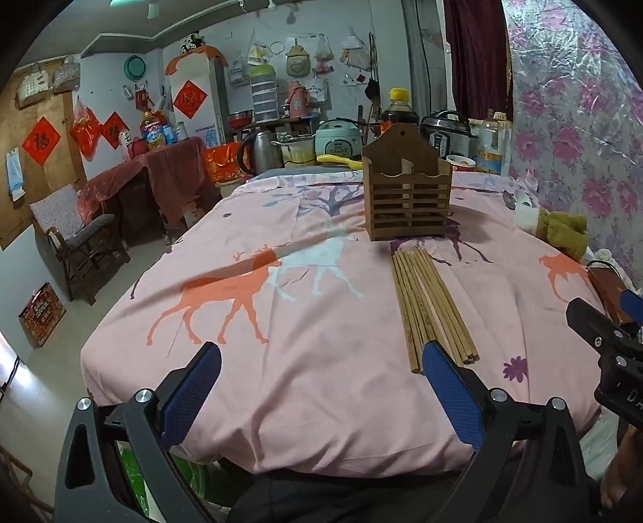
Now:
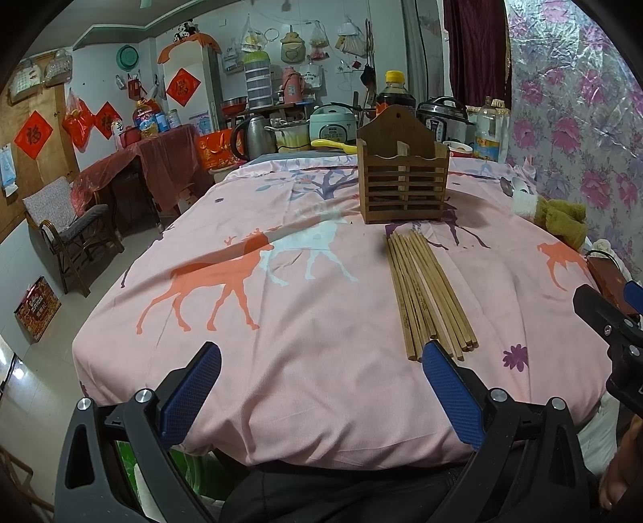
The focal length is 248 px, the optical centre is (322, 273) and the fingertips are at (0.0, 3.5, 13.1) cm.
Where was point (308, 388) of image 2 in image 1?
[315, 399]
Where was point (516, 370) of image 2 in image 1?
[515, 381]
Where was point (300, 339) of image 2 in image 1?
[308, 352]
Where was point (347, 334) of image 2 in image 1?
[353, 348]
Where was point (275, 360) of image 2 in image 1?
[285, 372]
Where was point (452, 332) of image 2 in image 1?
[454, 346]
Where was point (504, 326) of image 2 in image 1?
[505, 339]
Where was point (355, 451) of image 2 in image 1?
[360, 459]
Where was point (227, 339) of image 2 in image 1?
[237, 351]
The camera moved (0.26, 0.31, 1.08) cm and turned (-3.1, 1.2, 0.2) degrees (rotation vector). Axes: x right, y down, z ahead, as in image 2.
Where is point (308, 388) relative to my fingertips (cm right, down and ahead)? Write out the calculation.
Same point in image 1: (315, 399)
Lens distortion: small
Without the rotation = (315, 399) rotated by (3.1, -1.2, -0.2) degrees = (310, 383)
Shift in y = 383 - 388 = -5 px, too small to triangulate
Depth: about 19.4 cm
Right of the camera: about -1.3 cm
Down from the camera: about 9.7 cm
From the fingertips = (right, down, depth) - fingertips = (-1.3, 9.7, 19.4) - (0.0, 3.5, 13.1) = (-1.3, 6.2, 6.3) cm
Between the fingers? no
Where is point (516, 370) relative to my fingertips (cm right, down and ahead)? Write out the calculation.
Same point in image 1: (515, 381)
Lens distortion: too large to triangulate
Depth: about 16.3 cm
Right of the camera: about 17.8 cm
Down from the camera: about 8.9 cm
From the fingertips = (right, down, depth) - fingertips = (17.8, 8.9, 16.3) - (0.0, 3.5, 13.1) = (17.8, 5.4, 3.2) cm
Between the fingers? no
